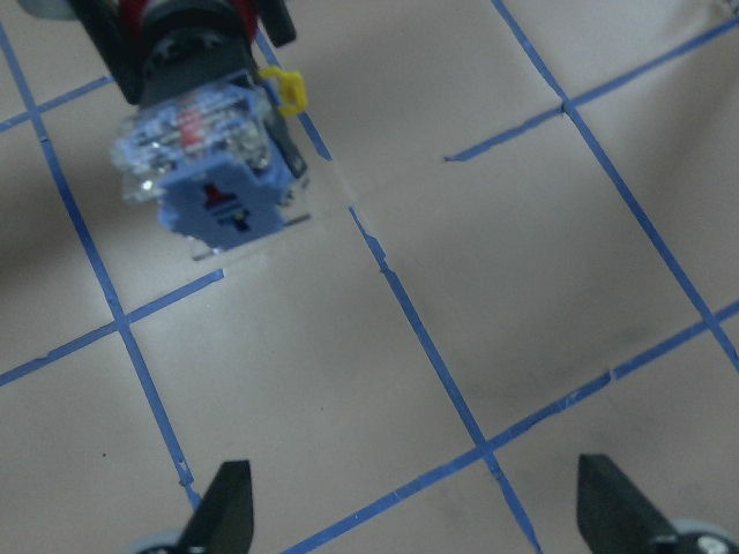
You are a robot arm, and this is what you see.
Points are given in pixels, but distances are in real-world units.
Straight-line distance, point (32,24) to point (102,34)? No need to be exact. Say it as you would aloud. -> Fifty-four centimetres
I'd like the distance from the camera to point (273,316). No need to be exact. Say it as you would aloud. -> Forty-nine centimetres
is point (102,34) closer than 7 centimetres to the camera
True or false? -> False
how far away is point (32,24) from the camera in this shot
No need to be exact. Say it as you would aloud. -> Fifty-six centimetres
How far apart are point (247,162) and point (516,379) in real space, point to point? No need to be exact. Say it as you would aloud. -> Forty-one centimetres
camera to point (240,499) distance pls
No need to be exact. Say it as you would aloud. -> Thirteen centimetres
